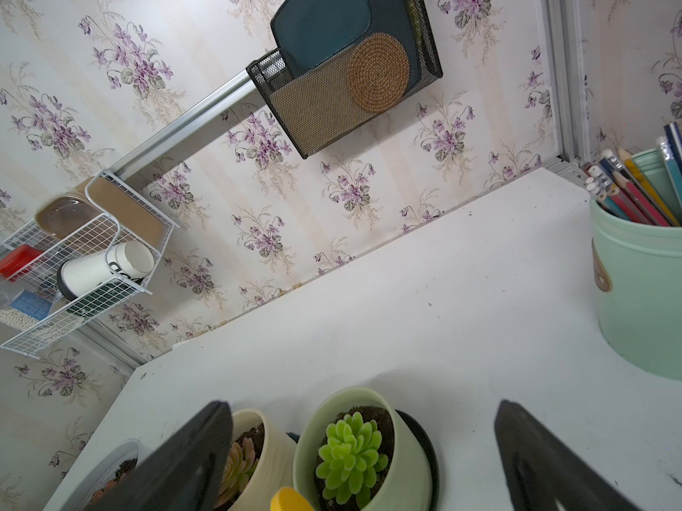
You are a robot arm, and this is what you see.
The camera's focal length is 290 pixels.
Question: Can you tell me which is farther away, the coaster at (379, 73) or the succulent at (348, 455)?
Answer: I'd go with the coaster.

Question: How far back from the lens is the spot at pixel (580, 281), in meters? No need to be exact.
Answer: The camera is 0.34 meters from the spot at pixel (580, 281).

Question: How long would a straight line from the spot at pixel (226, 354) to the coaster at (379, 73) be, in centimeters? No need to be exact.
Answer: My estimate is 59 centimeters.

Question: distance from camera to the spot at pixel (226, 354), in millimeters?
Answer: I'd say 643 millimeters.

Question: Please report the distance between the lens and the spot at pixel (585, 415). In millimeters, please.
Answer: The depth is 250 millimeters.

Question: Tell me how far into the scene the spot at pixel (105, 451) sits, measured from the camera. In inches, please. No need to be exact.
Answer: 25 inches.

